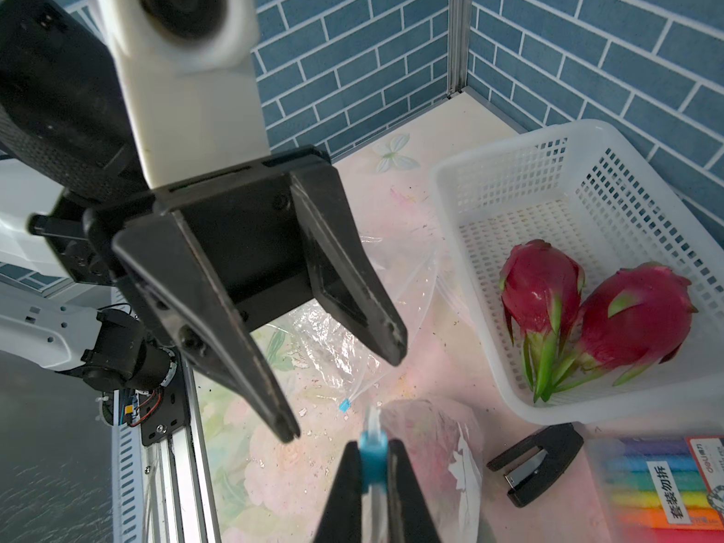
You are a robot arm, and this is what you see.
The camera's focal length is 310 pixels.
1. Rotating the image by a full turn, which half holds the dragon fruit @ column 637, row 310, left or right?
right
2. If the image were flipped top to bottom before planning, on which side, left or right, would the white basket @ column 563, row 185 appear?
right
